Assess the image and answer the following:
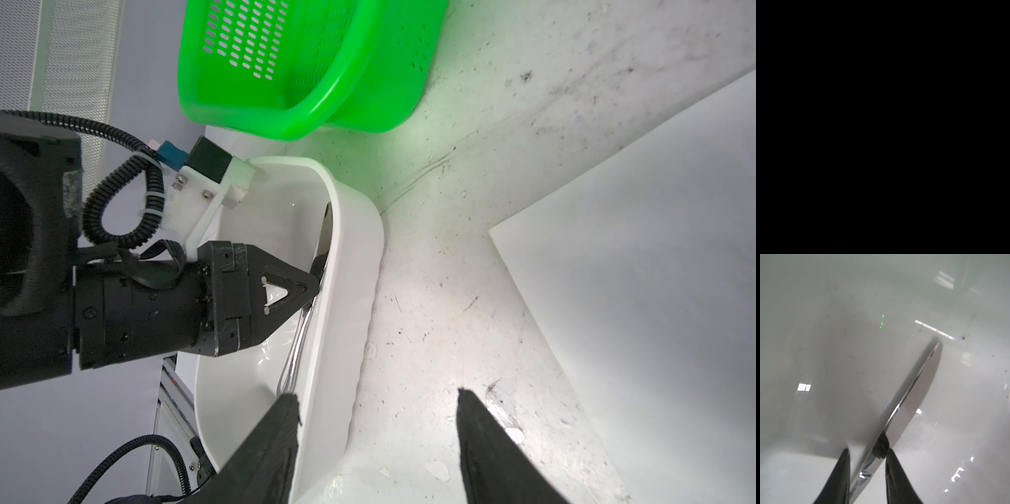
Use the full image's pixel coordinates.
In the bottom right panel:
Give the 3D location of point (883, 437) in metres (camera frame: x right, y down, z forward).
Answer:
(-0.001, 0.035, 0.093)

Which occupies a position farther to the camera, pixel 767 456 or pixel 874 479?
pixel 874 479

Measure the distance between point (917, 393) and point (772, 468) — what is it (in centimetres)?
10.4

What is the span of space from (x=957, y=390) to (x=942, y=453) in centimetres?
4.9

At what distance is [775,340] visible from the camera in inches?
2.33

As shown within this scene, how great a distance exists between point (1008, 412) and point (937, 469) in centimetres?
6.1

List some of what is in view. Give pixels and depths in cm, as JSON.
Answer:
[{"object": "knife", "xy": [911, 392], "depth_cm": 8.4}]

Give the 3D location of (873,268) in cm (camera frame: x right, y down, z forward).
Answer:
(-0.5, -4.3, 5.8)

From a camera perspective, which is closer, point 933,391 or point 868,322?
point 868,322

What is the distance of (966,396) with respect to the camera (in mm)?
91

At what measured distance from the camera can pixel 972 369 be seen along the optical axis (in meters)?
0.084

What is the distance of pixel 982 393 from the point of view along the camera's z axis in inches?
3.62

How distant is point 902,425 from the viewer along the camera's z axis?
9.2 cm

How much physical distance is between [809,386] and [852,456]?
56mm

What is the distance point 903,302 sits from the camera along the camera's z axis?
6.5 centimetres

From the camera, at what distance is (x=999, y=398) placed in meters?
0.096

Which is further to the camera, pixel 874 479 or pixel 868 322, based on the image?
pixel 874 479

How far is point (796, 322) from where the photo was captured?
0.191 feet
